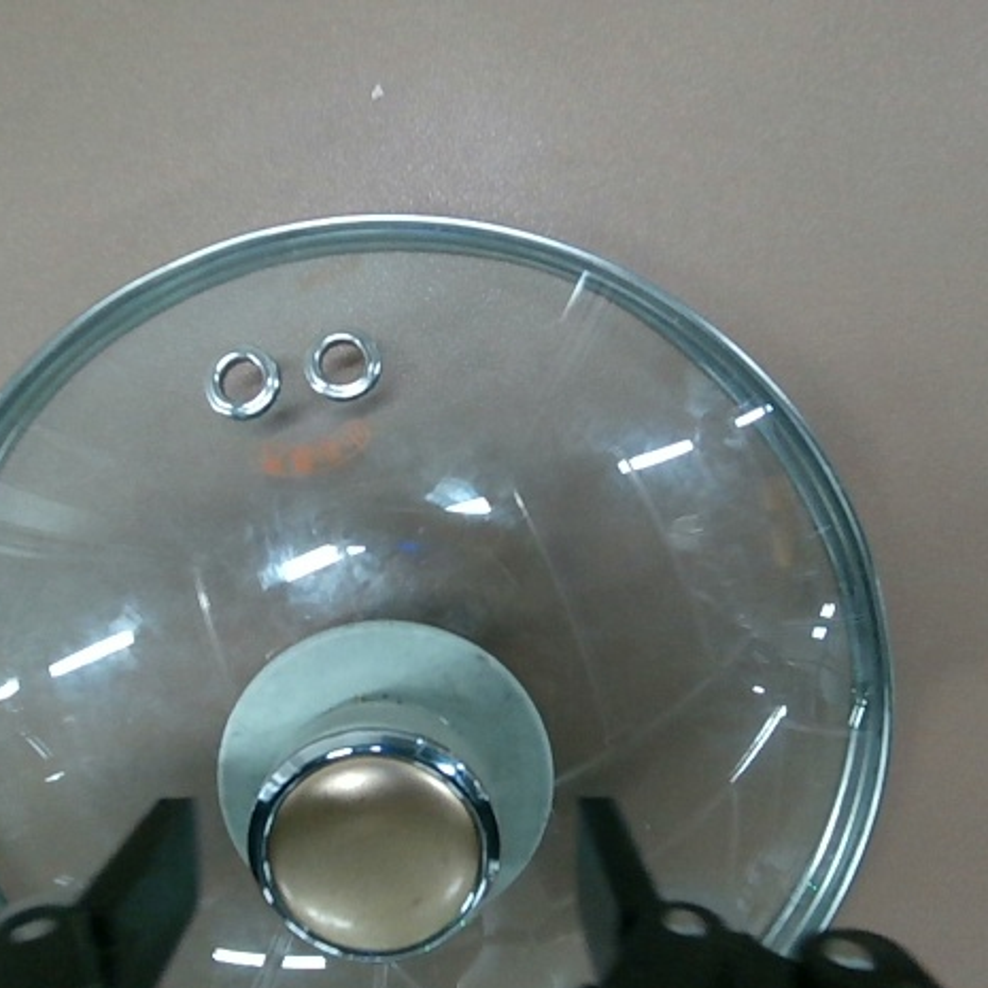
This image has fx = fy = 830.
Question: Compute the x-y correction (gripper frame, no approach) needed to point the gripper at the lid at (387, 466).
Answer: 1 mm left, 72 mm up

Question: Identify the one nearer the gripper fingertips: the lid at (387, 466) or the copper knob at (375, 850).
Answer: copper knob

